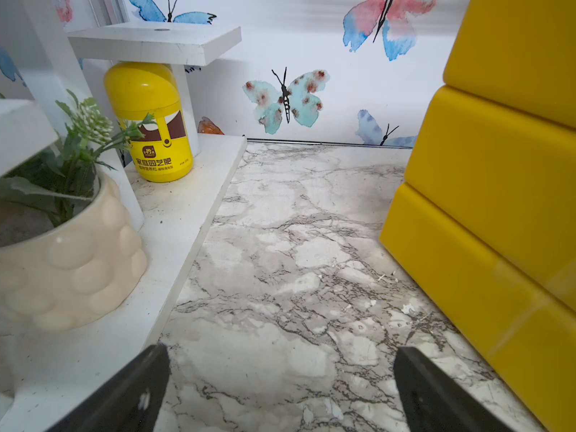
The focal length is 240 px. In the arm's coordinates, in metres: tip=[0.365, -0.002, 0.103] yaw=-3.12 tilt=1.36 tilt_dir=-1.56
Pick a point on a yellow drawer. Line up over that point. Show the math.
Yellow drawer: pixel (557, 362)
Spot straight below the gripper: (276, 427)
Offset right in the image ≈ 0.170 m
Offset up in the image ≈ 0.020 m
Image right, in the arm's axes = (cos(yaw), sin(yaw)) = (cos(-3.12), sin(-3.12)) = (-1.000, -0.022)
Image up, in the arm's axes = (-sin(yaw), cos(yaw)) = (0.022, -1.000)
Move = offset right × image right + offset up × image up = 0.170 × (-1.000, -0.022) + 0.020 × (0.022, -1.000) = (-0.170, -0.024) m
New position = tip + move = (0.365, -0.002) + (-0.170, -0.024) = (0.195, -0.026) m
Length of the move = √((-0.170)² + (-0.024)²) = 0.172 m
Lined up before the move (within 0.02 m)? 0.172 ≥ 0.02, so no
